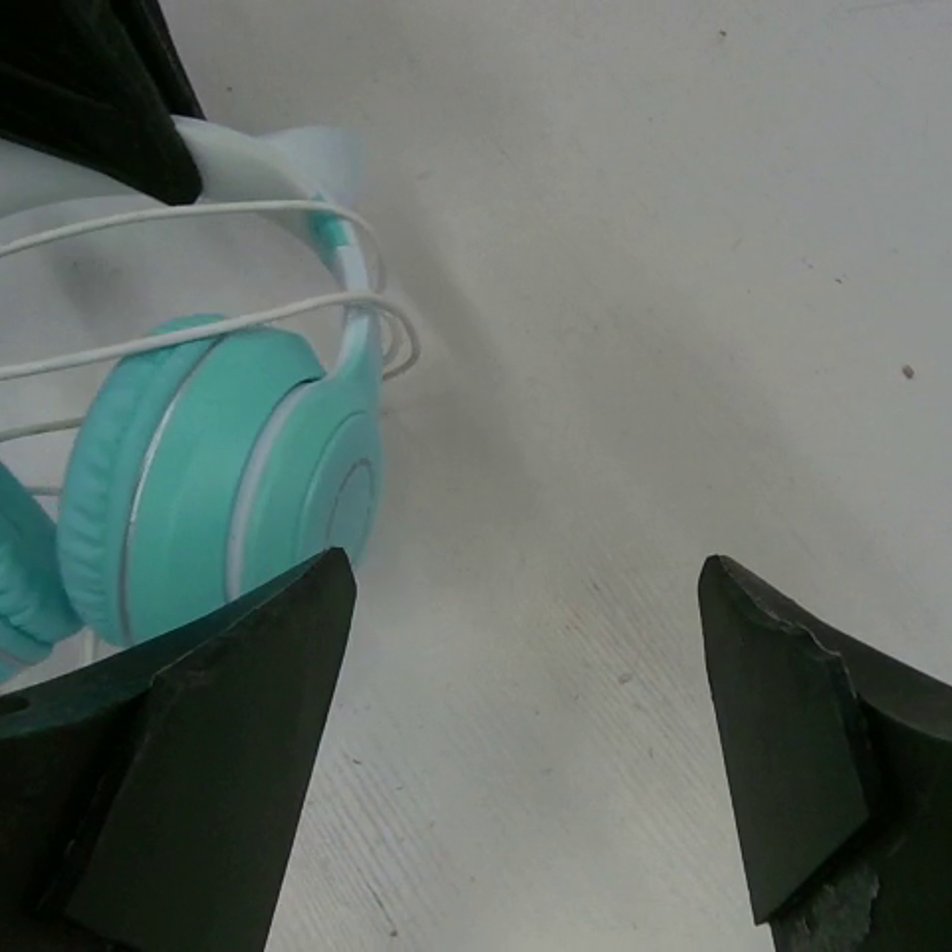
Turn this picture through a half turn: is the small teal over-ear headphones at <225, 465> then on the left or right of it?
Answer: Right.
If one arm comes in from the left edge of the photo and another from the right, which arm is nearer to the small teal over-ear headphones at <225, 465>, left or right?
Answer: Left.
